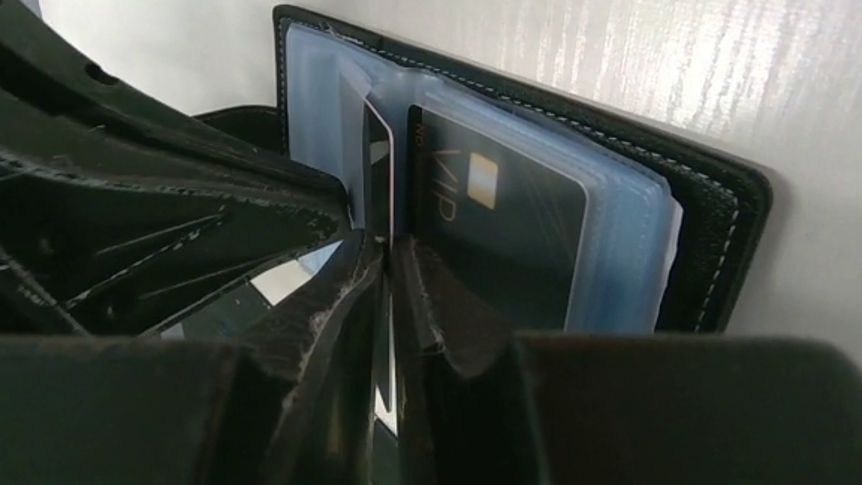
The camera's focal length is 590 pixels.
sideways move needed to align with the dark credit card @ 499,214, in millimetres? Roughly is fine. Close to 25 millimetres right.
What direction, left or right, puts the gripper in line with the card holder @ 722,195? Right for the card holder @ 722,195.
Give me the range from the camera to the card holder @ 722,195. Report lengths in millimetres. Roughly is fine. 98 millimetres or so.
